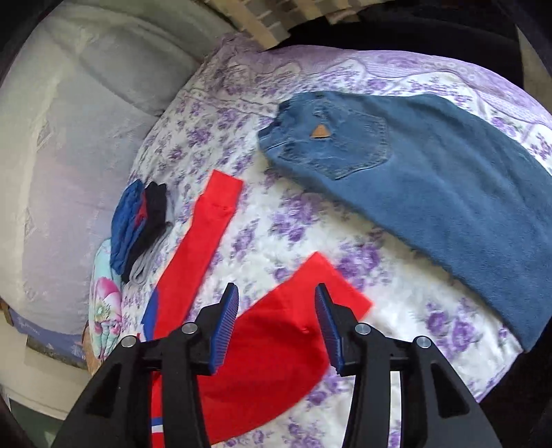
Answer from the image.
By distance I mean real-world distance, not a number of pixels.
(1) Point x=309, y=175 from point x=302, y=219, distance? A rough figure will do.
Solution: Roughly 0.04 meters.
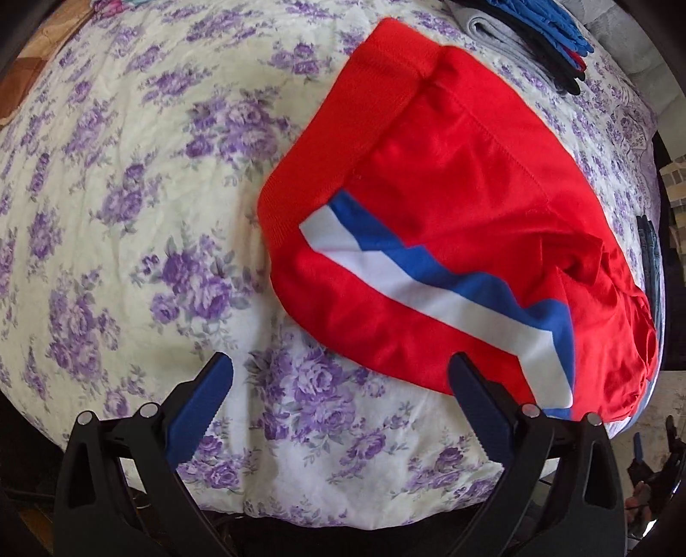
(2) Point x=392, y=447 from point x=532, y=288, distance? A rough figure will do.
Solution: Roughly 0.12 meters.
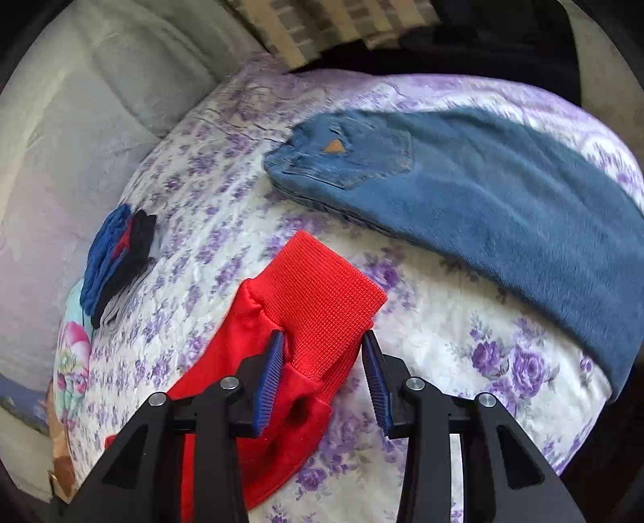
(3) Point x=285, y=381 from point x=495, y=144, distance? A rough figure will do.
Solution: Roughly 0.20 meters.
